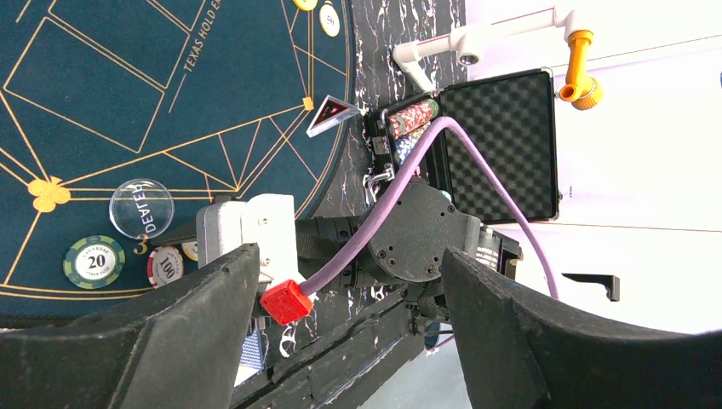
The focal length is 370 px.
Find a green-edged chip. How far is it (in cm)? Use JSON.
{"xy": [94, 263], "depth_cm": 27.5}
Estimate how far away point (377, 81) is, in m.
0.615
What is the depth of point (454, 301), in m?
0.131
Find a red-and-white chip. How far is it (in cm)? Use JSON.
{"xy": [166, 270], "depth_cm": 31.7}
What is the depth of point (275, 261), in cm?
18.6
